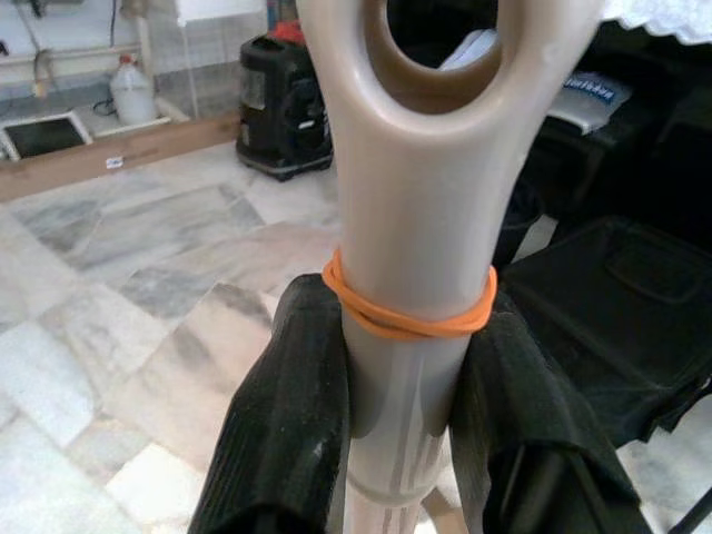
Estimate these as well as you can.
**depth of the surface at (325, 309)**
74 millimetres

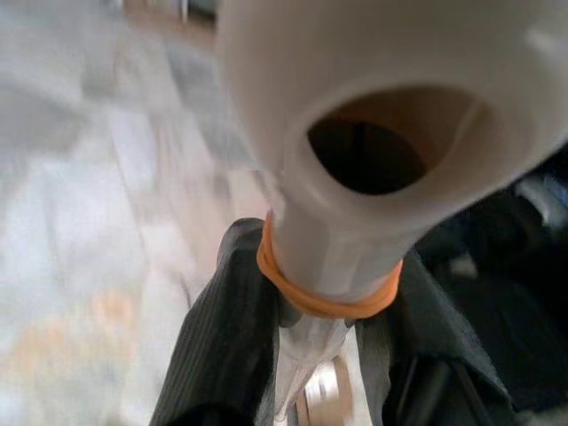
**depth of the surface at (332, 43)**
60 millimetres

